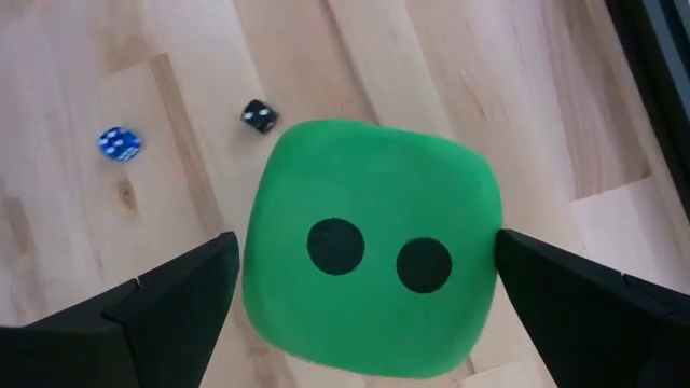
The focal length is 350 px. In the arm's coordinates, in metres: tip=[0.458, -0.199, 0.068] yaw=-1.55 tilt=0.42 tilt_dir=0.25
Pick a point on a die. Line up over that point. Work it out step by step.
Die: at (371, 259)
Going straight down, the gripper lands at: (377, 253)
Gap right in the picture ≈ -0.002 m
Gap up in the picture ≈ -0.001 m
Picture right, in the arm's axes = (cos(yaw), sin(yaw)) = (cos(-1.55), sin(-1.55)) = (0.021, -1.000)
Picture up, in the arm's axes = (-sin(yaw), cos(yaw)) = (1.000, 0.021)
Move = gap right × picture right + gap up × picture up = -0.002 × (0.021, -1.000) + (-0.001) × (1.000, 0.021) = (-0.001, 0.002) m
New position = tip + move = (0.458, -0.199) + (-0.001, 0.002) = (0.457, -0.197) m
Length of the move = √((-0.001)² + 0.002²) = 0.002 m
Already lined up (within 0.02 m)? 0.002 < 0.02, so yes
